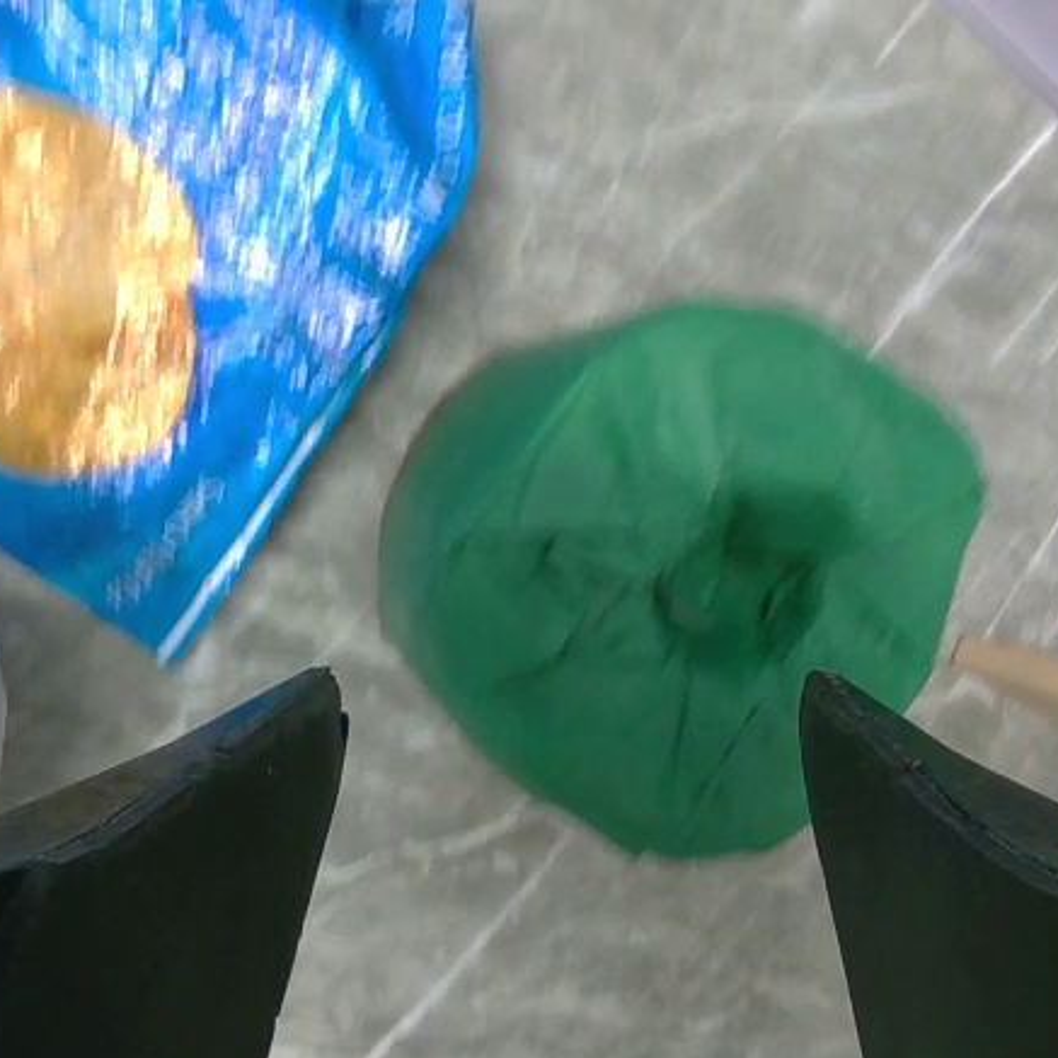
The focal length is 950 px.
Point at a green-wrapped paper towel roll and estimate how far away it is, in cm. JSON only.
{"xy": [676, 509], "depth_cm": 17.4}
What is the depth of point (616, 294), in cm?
28.4
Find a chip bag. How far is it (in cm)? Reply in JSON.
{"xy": [177, 204], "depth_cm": 21.0}
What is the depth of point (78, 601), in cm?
23.9
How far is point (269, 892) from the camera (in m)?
0.12
